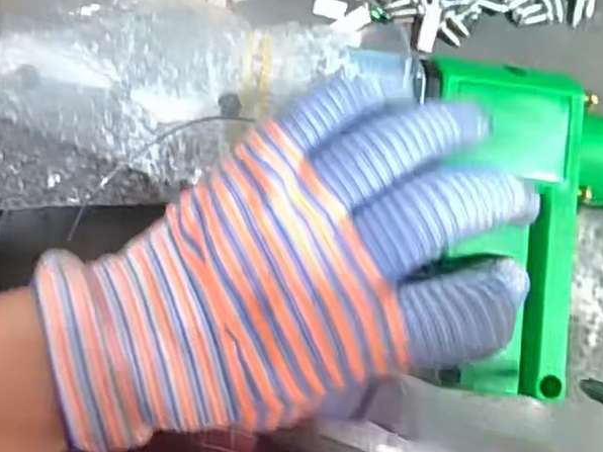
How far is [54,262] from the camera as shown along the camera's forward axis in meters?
0.201

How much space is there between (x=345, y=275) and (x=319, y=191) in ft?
0.085

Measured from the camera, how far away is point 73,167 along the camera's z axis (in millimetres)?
233

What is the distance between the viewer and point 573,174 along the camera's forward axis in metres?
0.246

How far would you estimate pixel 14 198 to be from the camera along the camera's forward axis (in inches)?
9.25

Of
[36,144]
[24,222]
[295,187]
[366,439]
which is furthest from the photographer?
[366,439]

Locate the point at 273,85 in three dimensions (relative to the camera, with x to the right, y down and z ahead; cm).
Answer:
(-1.1, -5.2, 24.2)

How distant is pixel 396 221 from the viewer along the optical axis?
20.2 centimetres

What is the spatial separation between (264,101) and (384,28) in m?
0.072

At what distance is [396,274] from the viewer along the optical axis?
0.200 meters

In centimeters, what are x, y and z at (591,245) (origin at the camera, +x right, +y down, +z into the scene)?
(11.7, 0.7, 30.6)

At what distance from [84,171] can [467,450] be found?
7.49 inches

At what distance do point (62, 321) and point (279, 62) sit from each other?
12.2cm

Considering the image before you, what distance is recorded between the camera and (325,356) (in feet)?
0.661

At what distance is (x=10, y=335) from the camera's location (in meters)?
0.200

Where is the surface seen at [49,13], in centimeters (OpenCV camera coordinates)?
(-9.2, -7.8, 22.3)

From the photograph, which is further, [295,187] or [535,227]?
[535,227]

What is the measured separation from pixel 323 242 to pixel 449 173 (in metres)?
0.044

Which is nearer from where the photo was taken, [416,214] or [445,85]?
[416,214]

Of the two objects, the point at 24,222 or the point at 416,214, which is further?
the point at 24,222

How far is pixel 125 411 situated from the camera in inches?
7.79

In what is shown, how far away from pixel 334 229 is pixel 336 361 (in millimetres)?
39

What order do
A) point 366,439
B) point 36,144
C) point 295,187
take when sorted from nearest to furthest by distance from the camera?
point 295,187 → point 36,144 → point 366,439
